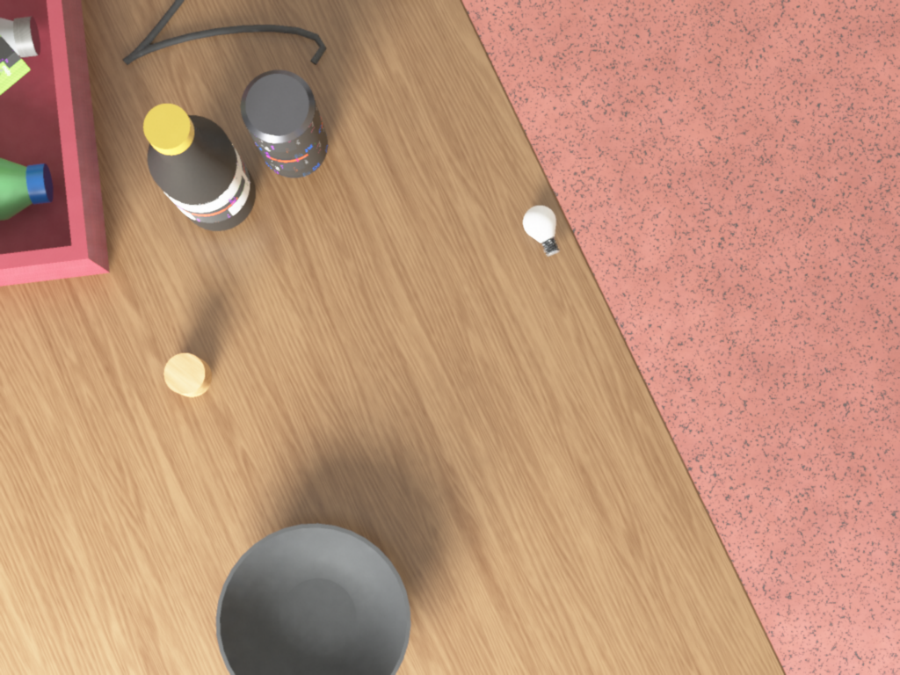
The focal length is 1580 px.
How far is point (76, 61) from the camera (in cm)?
121.1
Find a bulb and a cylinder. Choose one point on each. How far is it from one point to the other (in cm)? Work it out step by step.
Bulb: pixel (542, 228), depth ≈ 121.8 cm
Cylinder: pixel (187, 374), depth ≈ 119.2 cm
Offset in the image plane ≈ 29.3 cm
Depth offset = 121.8 − 119.2 = 2.6 cm
Total distance = √(offset in the image plane² + depth offset²) = √(29.3² + 2.6²) = 29.4 cm
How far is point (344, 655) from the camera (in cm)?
120.4
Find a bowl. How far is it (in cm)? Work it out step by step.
Location: (313, 606)
Edge pixels: (219, 599), (407, 599)
Apparent size = 407 − 219 = 188 px
Real size ≈ 13.9 cm
Distance = focal length × real size ÷ apparent size = 1580 × 13.9 ÷ 188 = 116.8 cm
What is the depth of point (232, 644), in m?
1.176
